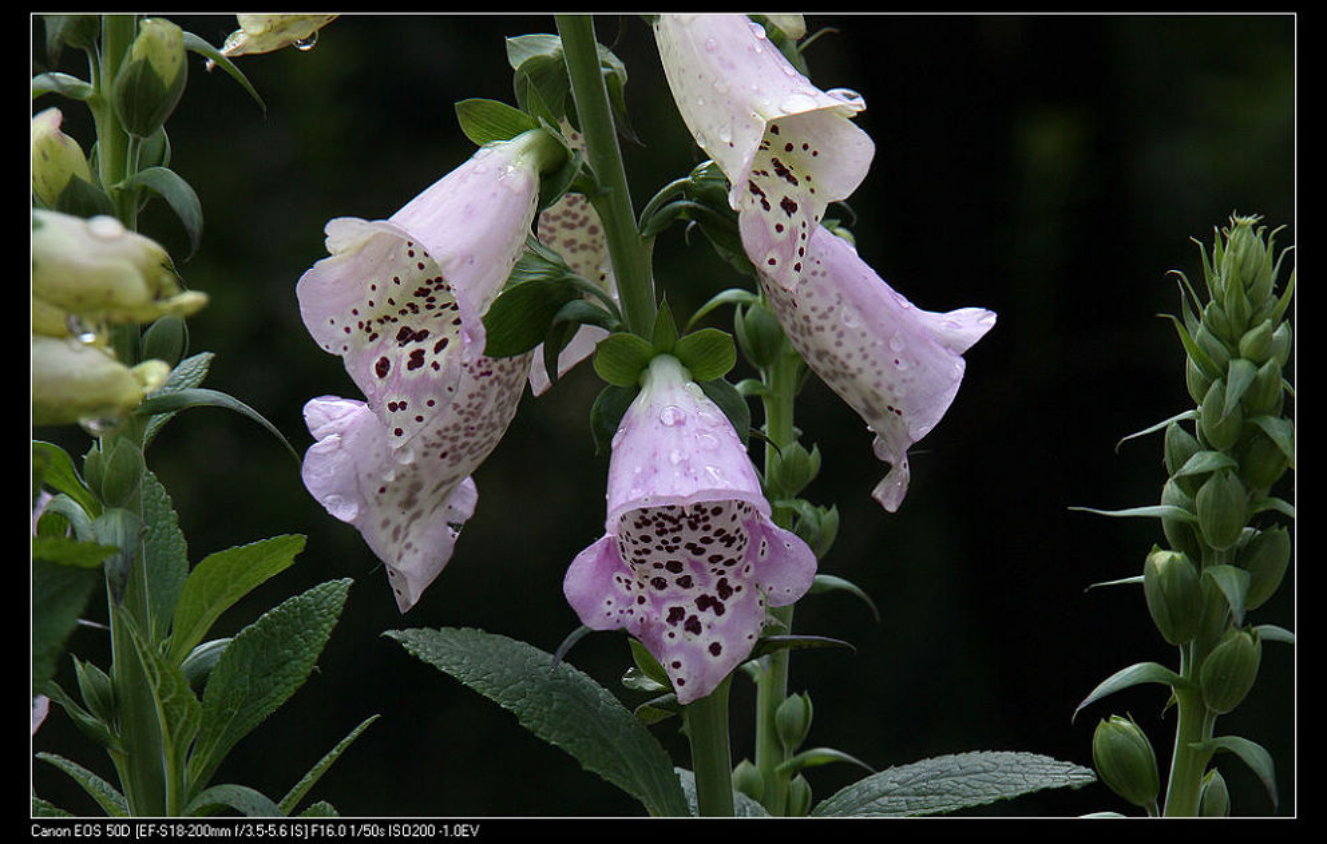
### Depth reading at the green leaf at (x=557, y=708)?
Approx. 39.1 centimetres

### Depth estimate for pixel (x=1224, y=434), please.
Approx. 37.8 centimetres

### So how far away from us is pixel (x=712, y=578) in this picture?
Approx. 38.4 centimetres

### What distance is the green stem at (x=776, y=664) from the camera at?
Approx. 46.2 centimetres

